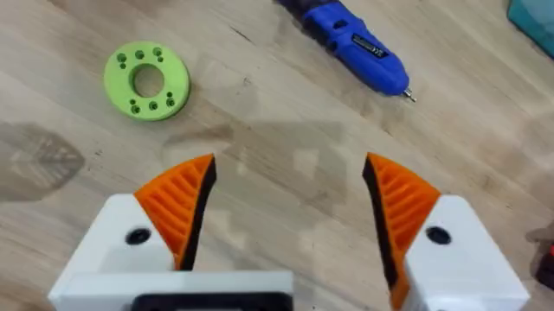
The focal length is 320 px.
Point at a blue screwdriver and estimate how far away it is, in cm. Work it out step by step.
Position in the image: (339, 30)
Endpoints: (339, 59), (366, 28)
Size in pixels = sqrt((366 - 339)^2 + (59 - 28)^2) = 41 px
True size ≈ 4.7 cm
Depth = focal length * true size / size in pixels = 320 * 4.7 / 41 = 36.7 cm
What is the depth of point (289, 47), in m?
0.398
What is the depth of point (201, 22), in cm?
37.7
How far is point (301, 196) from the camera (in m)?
0.415
